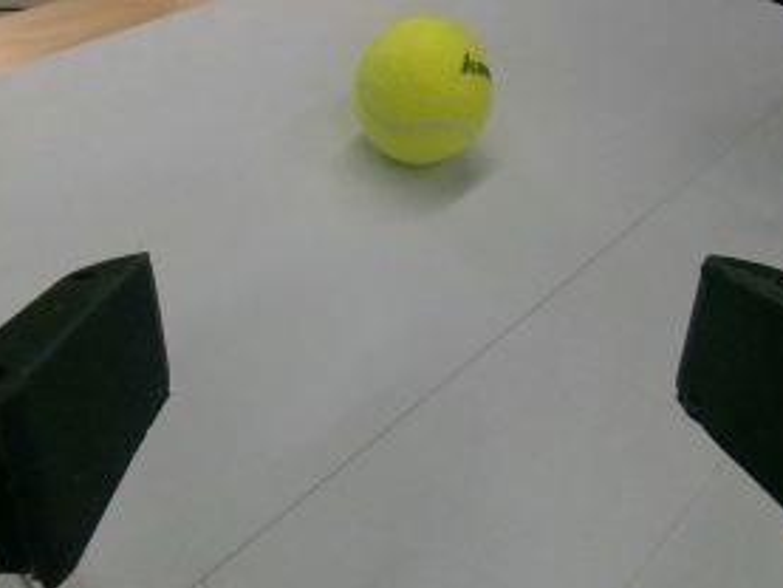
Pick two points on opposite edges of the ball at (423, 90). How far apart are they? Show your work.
Real size ≈ 6.3 cm
Edge pixels: (354, 90), (493, 90)
Size in pixels = 493 - 354 = 139 px
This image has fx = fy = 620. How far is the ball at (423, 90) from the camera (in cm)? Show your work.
Depth = focal length × real size / size in pixels = 620 × 6.3 / 139 = 28.1 cm
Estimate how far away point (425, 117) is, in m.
0.270
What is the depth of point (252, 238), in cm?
27.3
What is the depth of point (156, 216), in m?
0.276
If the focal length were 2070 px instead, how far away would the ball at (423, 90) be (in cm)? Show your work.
Depth = focal length × real size / size in pixels = 2070 × 6.3 / 139 = 93.8 cm
